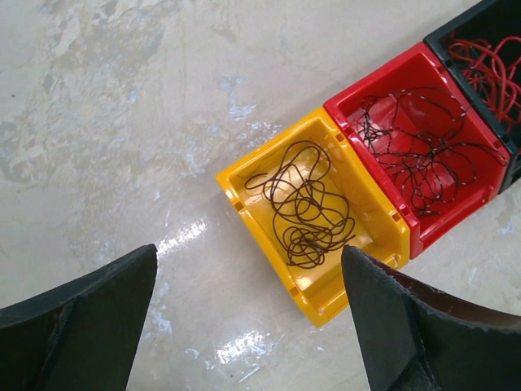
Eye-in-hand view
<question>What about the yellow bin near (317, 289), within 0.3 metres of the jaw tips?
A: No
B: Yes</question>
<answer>B</answer>
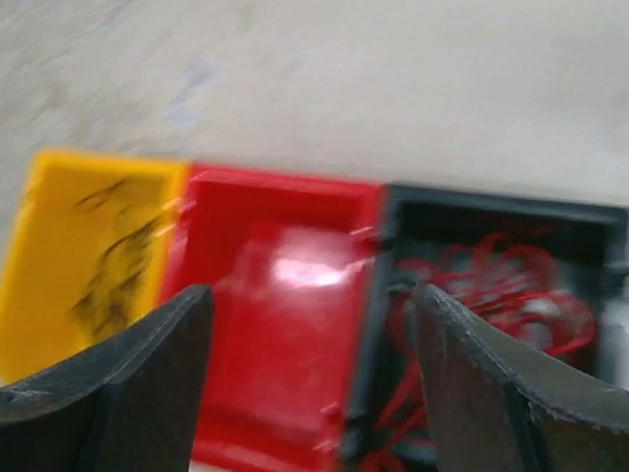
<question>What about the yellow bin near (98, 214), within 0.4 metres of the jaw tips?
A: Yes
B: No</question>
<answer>A</answer>
